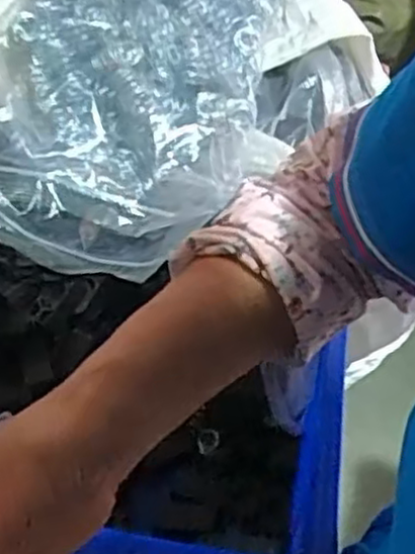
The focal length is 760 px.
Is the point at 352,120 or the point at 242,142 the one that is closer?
the point at 352,120

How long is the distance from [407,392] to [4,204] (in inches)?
46.33

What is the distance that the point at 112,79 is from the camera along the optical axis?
18.14 inches

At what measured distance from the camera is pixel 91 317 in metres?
0.531

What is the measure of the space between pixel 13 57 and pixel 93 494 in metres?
0.267

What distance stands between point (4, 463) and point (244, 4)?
1.067 feet

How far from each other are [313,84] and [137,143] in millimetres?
129

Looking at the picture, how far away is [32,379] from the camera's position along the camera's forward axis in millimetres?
538

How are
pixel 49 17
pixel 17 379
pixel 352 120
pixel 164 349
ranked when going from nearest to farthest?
pixel 164 349 < pixel 352 120 < pixel 49 17 < pixel 17 379

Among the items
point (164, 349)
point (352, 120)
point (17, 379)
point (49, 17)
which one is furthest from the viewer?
point (17, 379)

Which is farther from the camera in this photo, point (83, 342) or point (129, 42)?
point (83, 342)

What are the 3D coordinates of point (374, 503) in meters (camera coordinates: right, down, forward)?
(0.319, 0.435, 1.436)

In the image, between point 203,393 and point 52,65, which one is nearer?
point 203,393

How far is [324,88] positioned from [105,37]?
0.153 m

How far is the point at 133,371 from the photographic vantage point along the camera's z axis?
1.038 ft

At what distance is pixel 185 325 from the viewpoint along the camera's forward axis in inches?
13.00

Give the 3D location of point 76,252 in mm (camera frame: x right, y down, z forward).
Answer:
(-81, -15, 475)

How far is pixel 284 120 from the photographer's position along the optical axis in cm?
51.4

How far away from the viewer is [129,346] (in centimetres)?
32.0

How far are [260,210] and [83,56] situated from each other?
17.1 cm

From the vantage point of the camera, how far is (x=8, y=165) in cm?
43.8

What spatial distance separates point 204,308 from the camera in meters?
0.336

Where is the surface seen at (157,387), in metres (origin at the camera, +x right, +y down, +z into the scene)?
(-0.022, 0.048, 0.327)
